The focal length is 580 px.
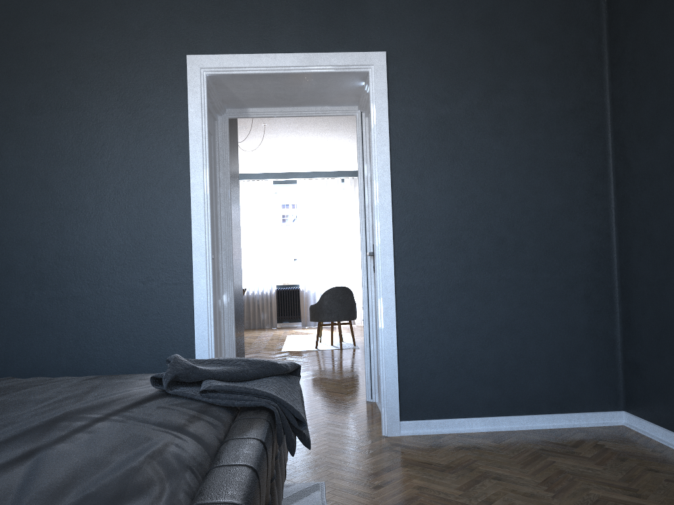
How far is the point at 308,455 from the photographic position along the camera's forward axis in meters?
3.11

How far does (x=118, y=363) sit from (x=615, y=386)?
2949mm

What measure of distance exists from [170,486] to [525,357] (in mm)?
2781

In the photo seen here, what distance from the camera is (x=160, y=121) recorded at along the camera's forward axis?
343cm

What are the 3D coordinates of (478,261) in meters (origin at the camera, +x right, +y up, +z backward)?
(0.85, 0.00, -3.50)

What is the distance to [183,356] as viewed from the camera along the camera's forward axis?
11.2 ft

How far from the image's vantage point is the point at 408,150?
349 centimetres

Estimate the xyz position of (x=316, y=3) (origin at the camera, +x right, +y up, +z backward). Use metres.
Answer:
(-0.12, 1.55, -3.49)

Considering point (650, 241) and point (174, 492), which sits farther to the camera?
point (650, 241)

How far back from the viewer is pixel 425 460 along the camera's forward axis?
9.71 feet

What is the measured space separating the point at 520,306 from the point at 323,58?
6.19 feet

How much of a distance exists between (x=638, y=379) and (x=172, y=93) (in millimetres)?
3168

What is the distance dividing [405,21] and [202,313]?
6.96ft

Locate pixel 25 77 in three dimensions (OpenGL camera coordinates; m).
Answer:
(-1.81, 1.07, -3.40)

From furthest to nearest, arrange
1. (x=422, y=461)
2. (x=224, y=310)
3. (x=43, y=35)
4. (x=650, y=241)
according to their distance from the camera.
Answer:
1. (x=224, y=310)
2. (x=43, y=35)
3. (x=650, y=241)
4. (x=422, y=461)

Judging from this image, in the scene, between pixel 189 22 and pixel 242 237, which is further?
pixel 242 237

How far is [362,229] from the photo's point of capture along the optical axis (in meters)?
4.41

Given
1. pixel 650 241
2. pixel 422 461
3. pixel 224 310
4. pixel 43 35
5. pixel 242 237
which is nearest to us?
pixel 422 461

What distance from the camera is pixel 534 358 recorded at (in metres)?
3.50

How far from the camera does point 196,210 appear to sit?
3398 millimetres

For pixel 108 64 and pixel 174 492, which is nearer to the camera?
pixel 174 492

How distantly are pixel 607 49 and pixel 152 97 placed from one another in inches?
108

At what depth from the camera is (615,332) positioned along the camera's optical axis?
3523 mm
